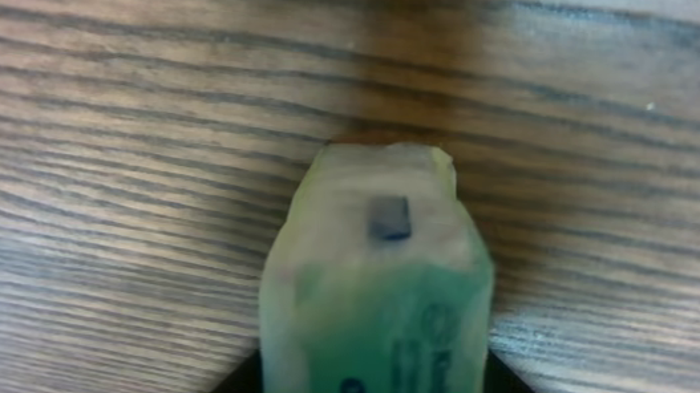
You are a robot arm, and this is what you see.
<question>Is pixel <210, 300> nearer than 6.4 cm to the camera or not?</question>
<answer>No</answer>
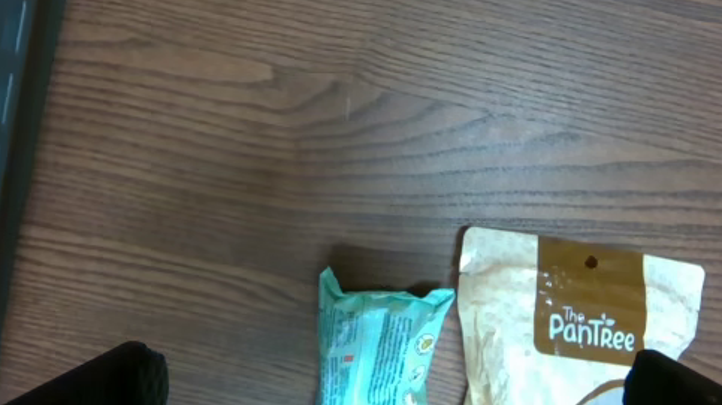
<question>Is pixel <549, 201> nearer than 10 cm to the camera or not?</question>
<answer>No</answer>
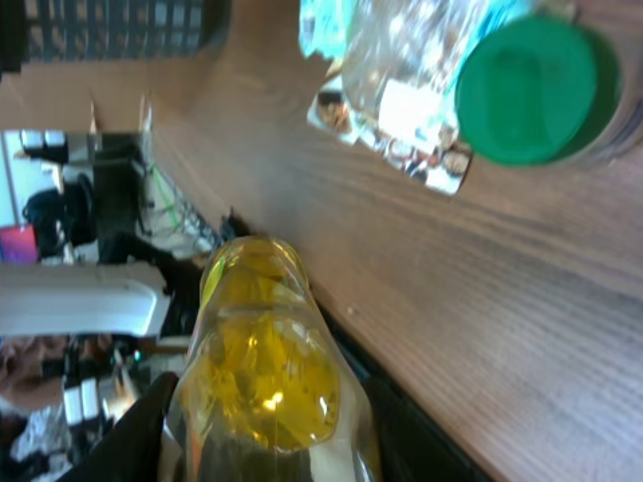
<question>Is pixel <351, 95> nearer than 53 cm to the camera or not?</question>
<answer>Yes</answer>
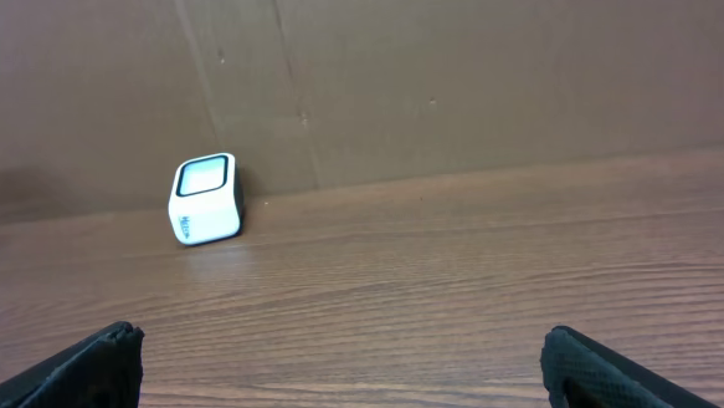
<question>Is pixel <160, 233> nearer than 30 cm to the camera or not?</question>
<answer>No</answer>
